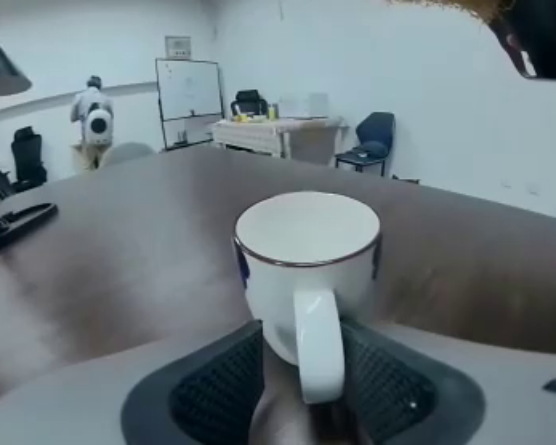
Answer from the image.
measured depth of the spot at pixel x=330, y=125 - 2.3 m
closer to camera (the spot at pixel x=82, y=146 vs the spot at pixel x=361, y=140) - the spot at pixel x=361, y=140
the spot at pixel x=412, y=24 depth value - 1.5 m
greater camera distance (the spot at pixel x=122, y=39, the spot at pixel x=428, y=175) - the spot at pixel x=122, y=39
